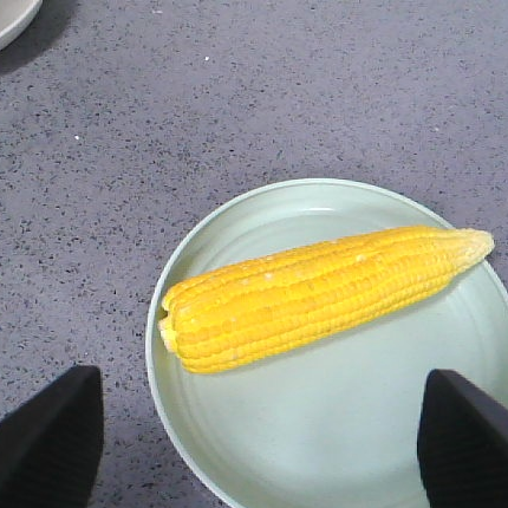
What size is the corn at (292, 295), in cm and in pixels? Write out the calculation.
Physical span ≈ 17.8 cm
Endpoints: (163, 338), (488, 232)
Span in the image = √((488 - 163)² + (338 - 232)²) = 342 px
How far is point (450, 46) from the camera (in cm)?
44.2
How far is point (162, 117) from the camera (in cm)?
38.5
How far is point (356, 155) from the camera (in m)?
0.384
